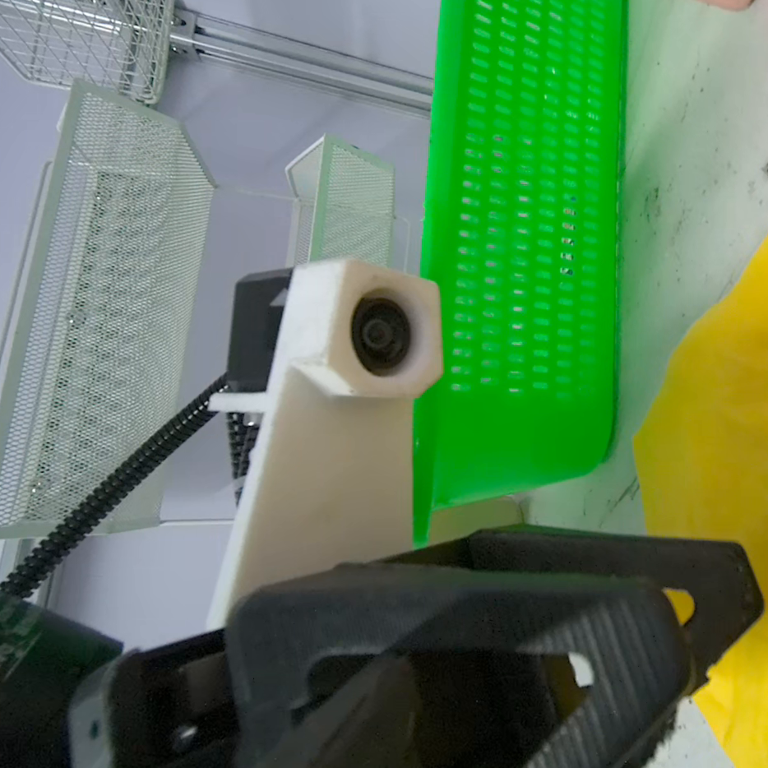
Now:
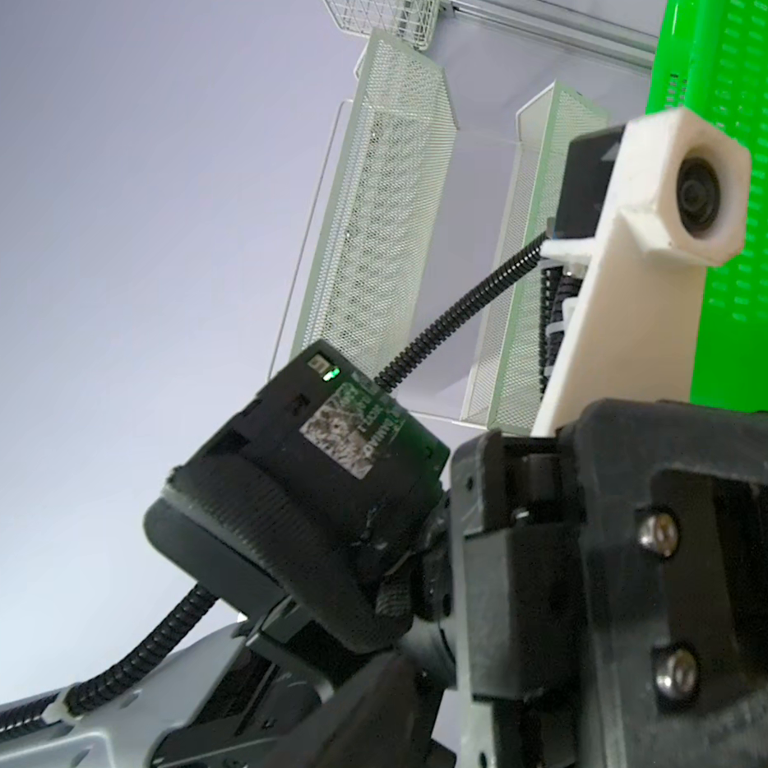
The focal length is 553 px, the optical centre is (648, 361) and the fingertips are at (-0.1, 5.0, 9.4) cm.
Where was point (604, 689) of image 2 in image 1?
out of view
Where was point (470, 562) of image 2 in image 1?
out of view
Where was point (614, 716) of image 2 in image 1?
out of view
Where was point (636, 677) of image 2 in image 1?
out of view
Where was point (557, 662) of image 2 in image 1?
out of view
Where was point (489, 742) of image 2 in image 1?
out of view
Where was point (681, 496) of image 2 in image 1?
[349, 676]
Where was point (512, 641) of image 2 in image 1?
out of view
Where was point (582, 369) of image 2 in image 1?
[260, 539]
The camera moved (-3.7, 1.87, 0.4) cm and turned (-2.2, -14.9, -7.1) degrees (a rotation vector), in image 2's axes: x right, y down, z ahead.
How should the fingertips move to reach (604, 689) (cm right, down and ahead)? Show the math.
Match in image 1: out of view, so can't triangulate
Depth ≈ 9.2 cm
Right of the camera ≈ -0.7 cm
Down from the camera ≈ 5.1 cm
Offset = (right, down, depth) - fingertips = (-0.7, 5.1, 9.2) - (-0.1, 5.0, 9.4) = (-0.6, 0.1, -0.2) cm
If I closed now, would that point be between the fingertips? yes
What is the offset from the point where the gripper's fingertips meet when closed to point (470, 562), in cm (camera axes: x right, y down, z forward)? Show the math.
Match in image 1: out of view, so can't triangulate
Depth ≈ 10.5 cm
Right of the camera ≈ -3.4 cm
Down from the camera ≈ 3.6 cm
Offset = (right, down, depth) - fingertips = (-3.4, 3.6, 10.5) - (-0.1, 5.0, 9.4) = (-3.3, -1.4, 1.1) cm
If I closed now, would that point be between the fingertips? no
